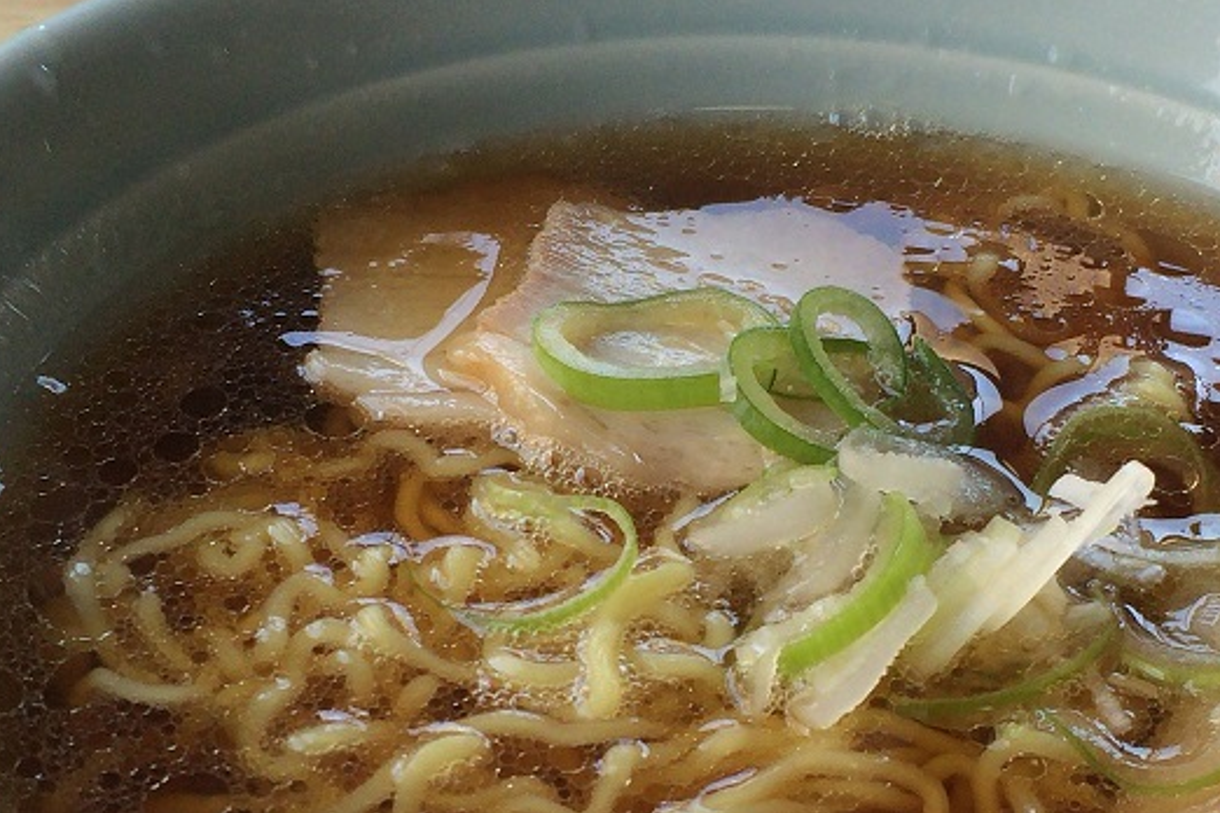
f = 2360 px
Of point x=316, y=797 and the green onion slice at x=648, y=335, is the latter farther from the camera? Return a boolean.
true
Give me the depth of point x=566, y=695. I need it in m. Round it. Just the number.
0.21
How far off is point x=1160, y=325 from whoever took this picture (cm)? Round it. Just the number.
25
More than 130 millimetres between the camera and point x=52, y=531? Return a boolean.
true
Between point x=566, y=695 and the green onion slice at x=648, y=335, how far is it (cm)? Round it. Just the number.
4
